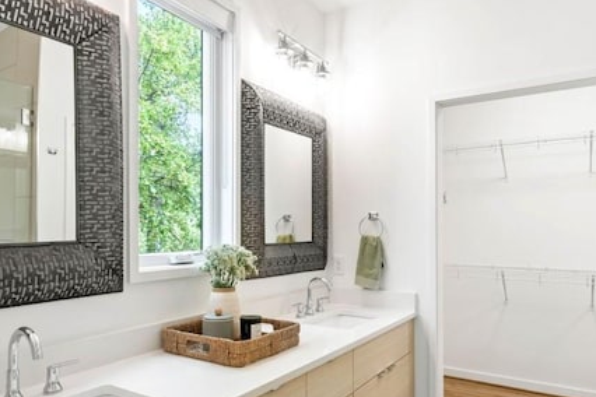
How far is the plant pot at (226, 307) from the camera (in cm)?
193.3
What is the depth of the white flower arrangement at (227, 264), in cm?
197.1
